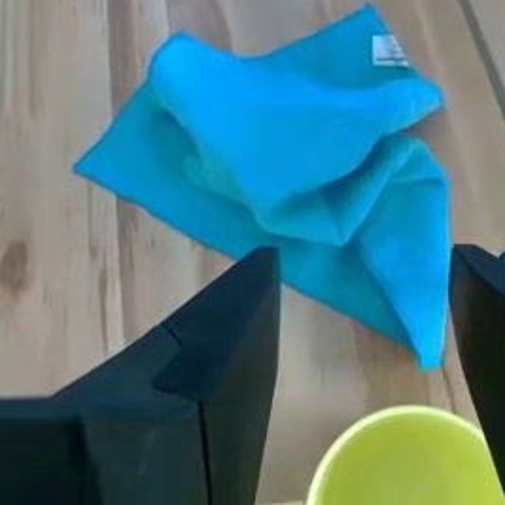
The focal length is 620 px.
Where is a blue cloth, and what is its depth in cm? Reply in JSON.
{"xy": [258, 148], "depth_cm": 34.4}
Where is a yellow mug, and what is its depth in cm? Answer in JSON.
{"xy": [409, 458], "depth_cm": 27.0}
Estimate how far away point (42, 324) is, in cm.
36.4
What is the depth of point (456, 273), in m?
0.10
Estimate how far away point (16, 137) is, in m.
0.42
